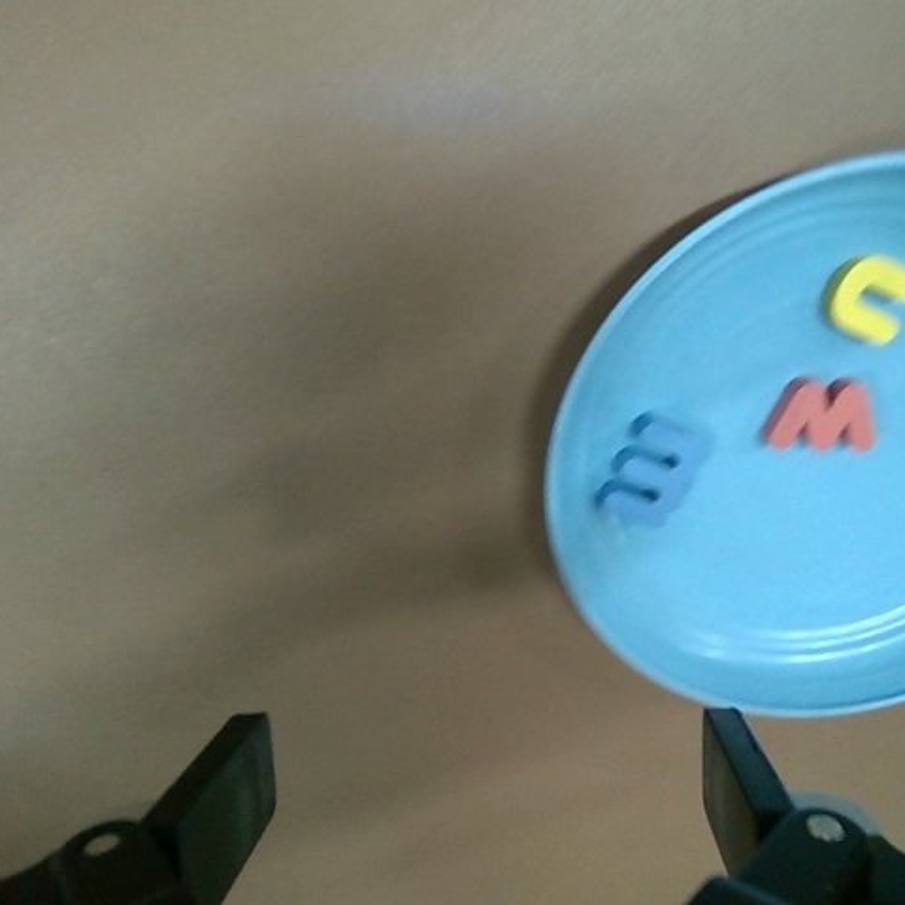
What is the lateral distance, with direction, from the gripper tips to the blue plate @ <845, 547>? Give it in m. Roughly 0.125 meters to the right for the blue plate @ <845, 547>.
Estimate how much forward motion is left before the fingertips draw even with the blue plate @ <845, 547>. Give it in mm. 104 millimeters more.
